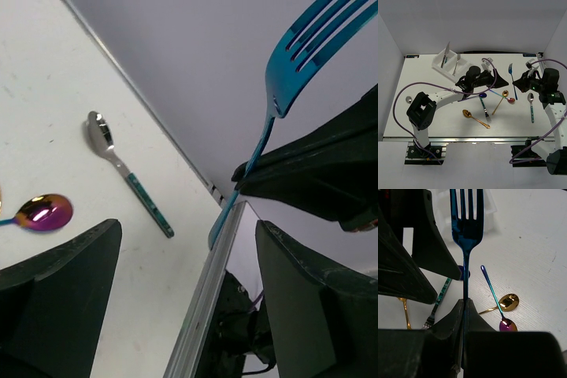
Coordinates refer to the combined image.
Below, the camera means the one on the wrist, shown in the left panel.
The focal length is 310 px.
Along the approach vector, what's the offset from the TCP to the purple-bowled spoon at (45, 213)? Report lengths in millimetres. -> 100 mm
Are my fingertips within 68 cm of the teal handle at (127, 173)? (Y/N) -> Y
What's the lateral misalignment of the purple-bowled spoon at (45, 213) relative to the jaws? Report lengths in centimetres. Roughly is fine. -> 15 cm left
